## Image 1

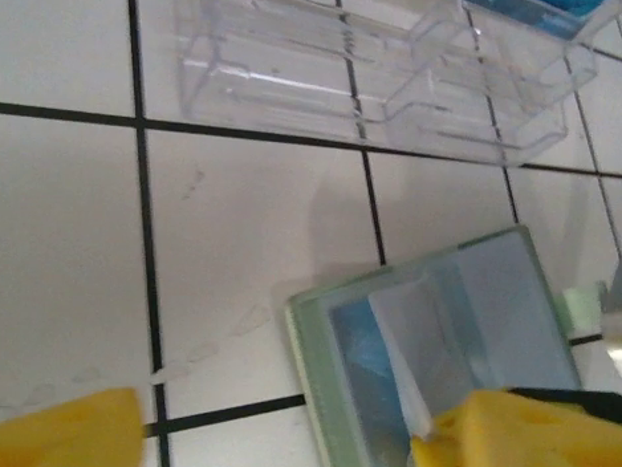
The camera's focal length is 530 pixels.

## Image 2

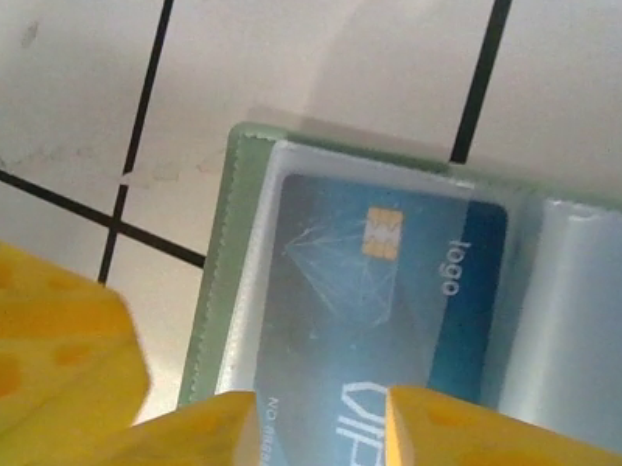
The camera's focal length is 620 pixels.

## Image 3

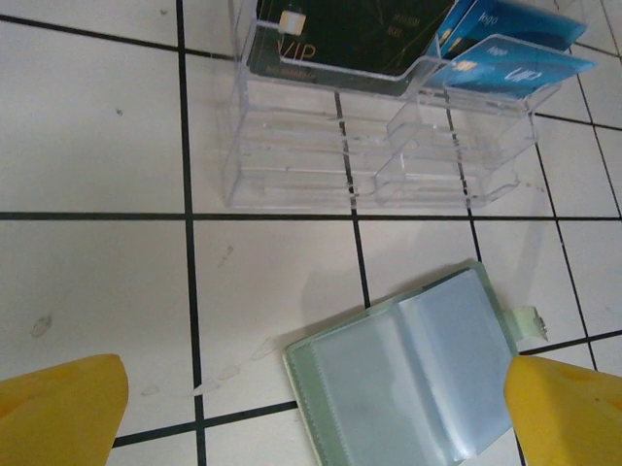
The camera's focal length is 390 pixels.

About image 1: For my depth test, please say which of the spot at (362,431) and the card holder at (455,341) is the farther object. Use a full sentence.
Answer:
From the camera's viewpoint, the farther of the spot at (362,431) and the card holder at (455,341) is the card holder at (455,341).
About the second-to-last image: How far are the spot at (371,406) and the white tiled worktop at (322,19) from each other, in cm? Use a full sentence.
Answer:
As the crow flies, the spot at (371,406) to the white tiled worktop at (322,19) is 9.6 centimetres.
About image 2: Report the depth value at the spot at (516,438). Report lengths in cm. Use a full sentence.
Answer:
The z-distance from the camera to the spot at (516,438) is 7.4 centimetres.
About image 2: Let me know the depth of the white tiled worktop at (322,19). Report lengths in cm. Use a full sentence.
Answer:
Along the camera's viewing axis, the white tiled worktop at (322,19) is 15.6 centimetres out.
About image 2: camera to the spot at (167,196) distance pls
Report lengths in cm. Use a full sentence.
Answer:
The estimated depth of the spot at (167,196) from the camera is 18.2 centimetres.
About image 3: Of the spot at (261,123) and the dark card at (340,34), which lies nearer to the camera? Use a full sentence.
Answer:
Between the spot at (261,123) and the dark card at (340,34), the lens is nearest to the dark card at (340,34).
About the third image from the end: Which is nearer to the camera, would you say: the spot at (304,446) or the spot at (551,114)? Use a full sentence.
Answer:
Of the spot at (304,446) and the spot at (551,114), the camera is closer to the spot at (304,446).
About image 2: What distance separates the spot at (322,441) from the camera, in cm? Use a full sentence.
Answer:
The spot at (322,441) has a depth from the camera of 14.6 centimetres.
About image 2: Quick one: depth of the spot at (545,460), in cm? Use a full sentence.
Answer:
The z-distance from the camera to the spot at (545,460) is 7.0 centimetres.
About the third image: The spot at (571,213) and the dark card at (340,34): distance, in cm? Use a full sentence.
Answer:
The vector from the spot at (571,213) to the dark card at (340,34) has a length of 27.8 centimetres.
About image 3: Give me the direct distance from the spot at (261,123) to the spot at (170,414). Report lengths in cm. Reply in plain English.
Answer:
Straight-line distance, the spot at (261,123) to the spot at (170,414): 16.1 centimetres.
